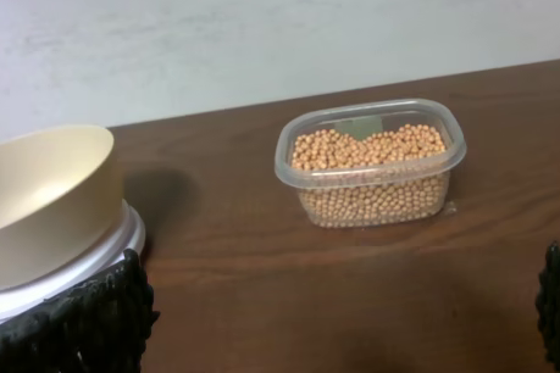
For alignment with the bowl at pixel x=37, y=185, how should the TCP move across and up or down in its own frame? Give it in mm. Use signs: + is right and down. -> (-291, 115)
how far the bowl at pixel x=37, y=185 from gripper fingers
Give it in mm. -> 404
